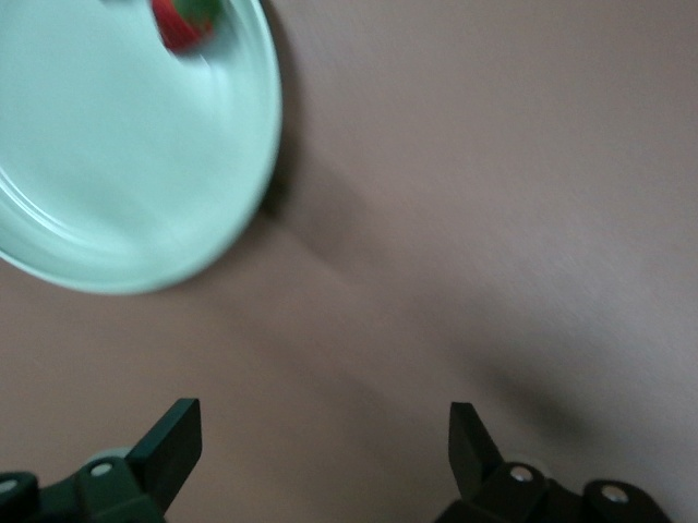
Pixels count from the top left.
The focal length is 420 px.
If the camera rolled a full turn around its lens axis, which side of the image would the mint-green plate near (x=139, y=147) be on, left or right?
A. left
B. right
Answer: A. left
Hit the mint-green plate near (x=139, y=147) from its right side, as seen in the image: would it move toward the picture's middle?
A. no
B. yes
Answer: A. no
